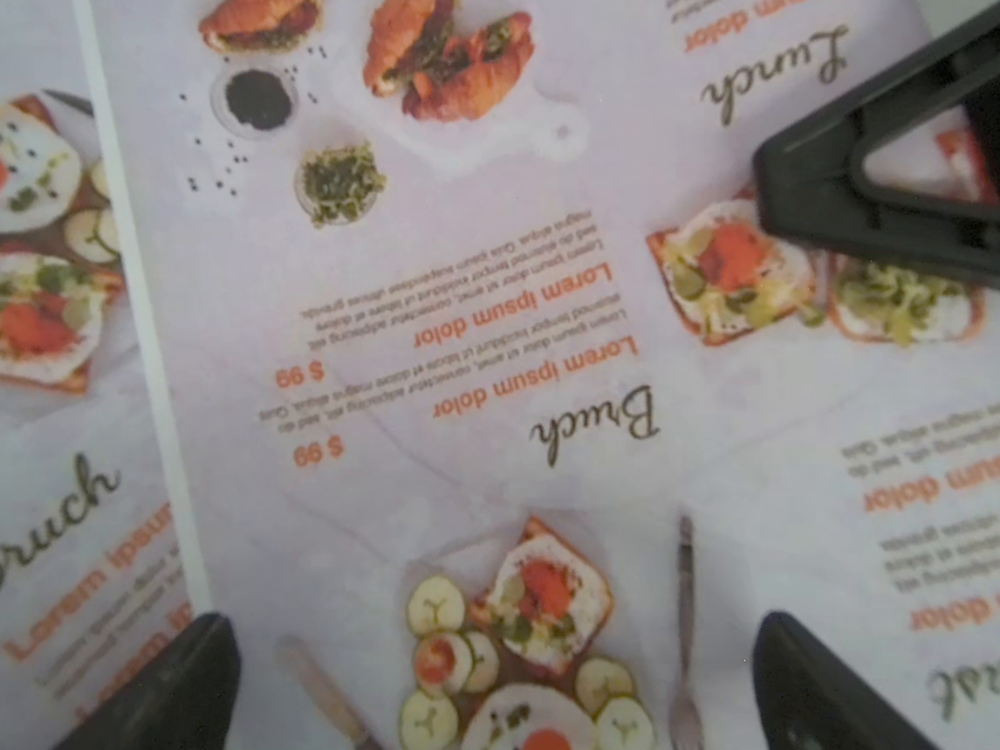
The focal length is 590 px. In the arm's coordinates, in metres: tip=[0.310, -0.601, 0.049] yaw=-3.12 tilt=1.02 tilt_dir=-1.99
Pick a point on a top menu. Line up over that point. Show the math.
Top menu: pixel (487, 315)
Going straight down, the gripper lands at: (446, 628)
Error right in the picture ≈ 0.000 m
Error up in the picture ≈ 0.054 m
Picture right, in the arm's axes = (cos(yaw), sin(yaw)) = (cos(-3.12), sin(-3.12)) = (-1.000, -0.022)
Picture up, in the arm's axes = (-sin(yaw), cos(yaw)) = (0.022, -1.000)
Move = error right × picture right + error up × picture up = 0.000 × (-1.000, -0.022) + 0.054 × (0.022, -1.000) = (0.001, -0.054) m
Target = tip + move = (0.310, -0.601) + (0.001, -0.054) = (0.311, -0.655) m
Length of the move = √(0.001² + (-0.054)²) = 0.054 m
Lined up before the move (within 0.02 m)? 0.054 ≥ 0.02, so no
